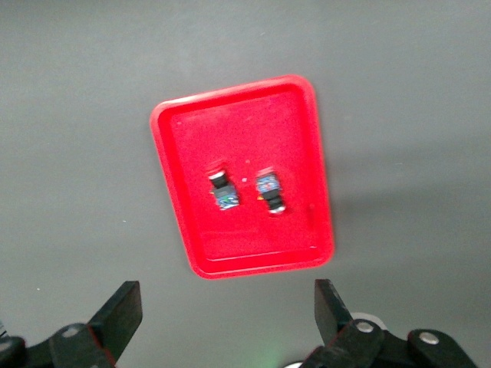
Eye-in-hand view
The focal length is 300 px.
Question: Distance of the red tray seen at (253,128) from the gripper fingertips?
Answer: About 37.2 cm straight-line.

